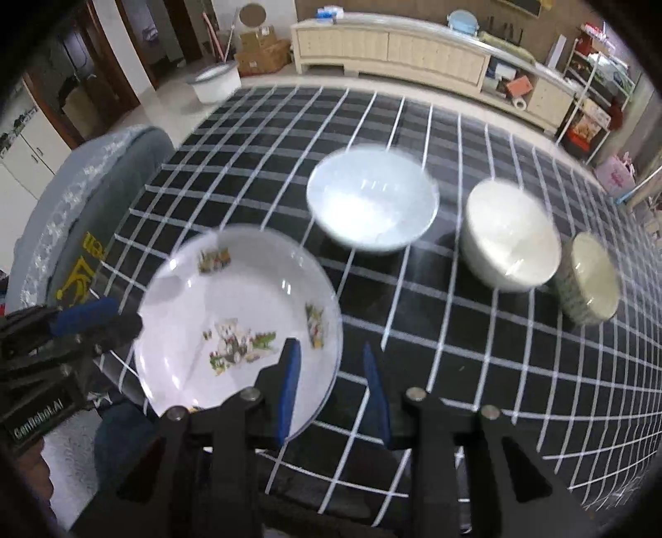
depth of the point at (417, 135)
31.1 centimetres
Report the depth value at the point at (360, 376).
20.0 centimetres
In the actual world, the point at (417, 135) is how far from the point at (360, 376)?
32.8 centimetres
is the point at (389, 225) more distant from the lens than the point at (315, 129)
no
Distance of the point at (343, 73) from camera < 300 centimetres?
yes
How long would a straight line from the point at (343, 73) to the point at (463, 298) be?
169.8 centimetres
